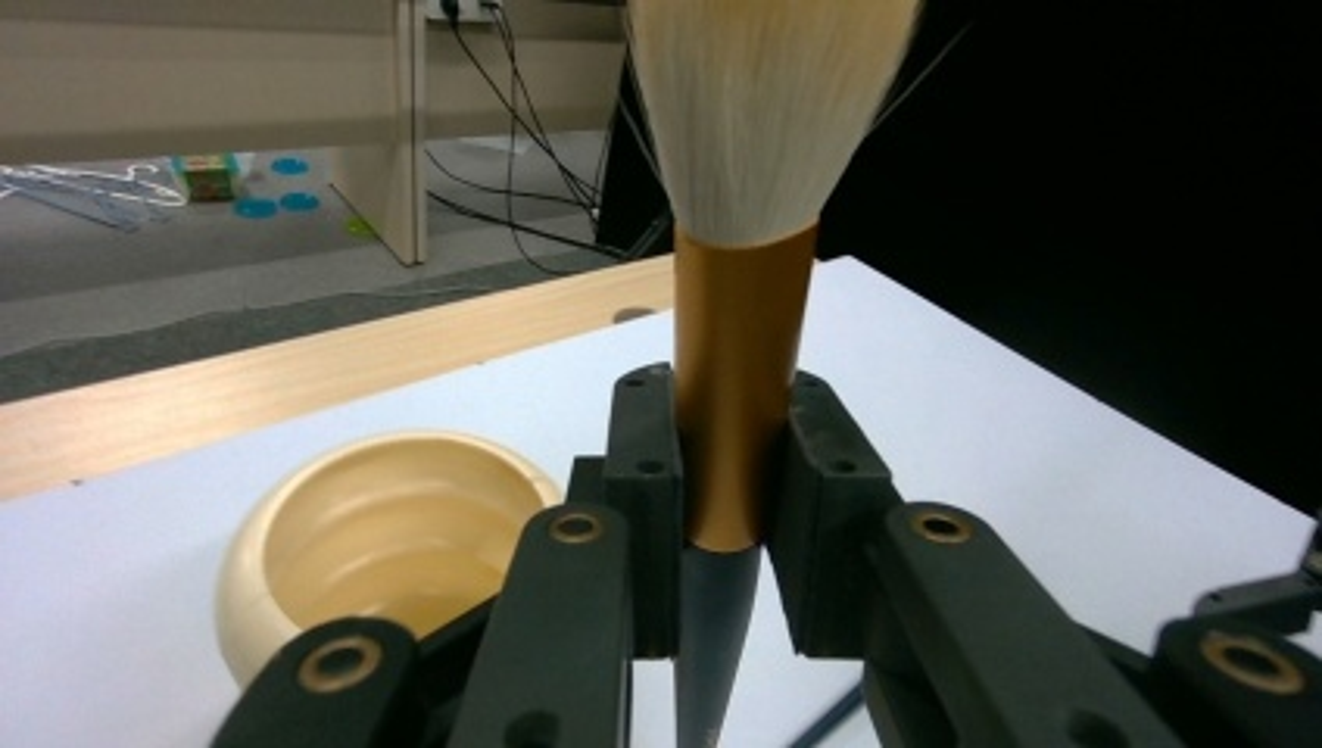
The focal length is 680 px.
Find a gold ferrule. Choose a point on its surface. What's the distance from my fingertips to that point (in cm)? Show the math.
Where the fingertips would meet: at (718, 419), depth ≈ 11.4 cm
Gold ferrule: at (740, 285), depth ≈ 7.7 cm
Ahead = object depth − fingertip depth = 7.7 − 11.4 = -3.7 cm
Right of the fingertips ≈ -0.1 cm
Down from the fingertips ≈ -1.8 cm
Straight-line distance = √(ahead² + right² + down²) = √((-3.7)² + (-0.1)² + (-1.8)²) = 4.1 cm
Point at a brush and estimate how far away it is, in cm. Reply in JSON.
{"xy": [765, 73], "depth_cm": 6.3}
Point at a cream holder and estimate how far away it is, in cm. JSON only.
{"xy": [378, 537], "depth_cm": 23.9}
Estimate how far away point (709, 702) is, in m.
0.13
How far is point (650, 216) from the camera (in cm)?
161.9
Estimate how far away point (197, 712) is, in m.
0.24
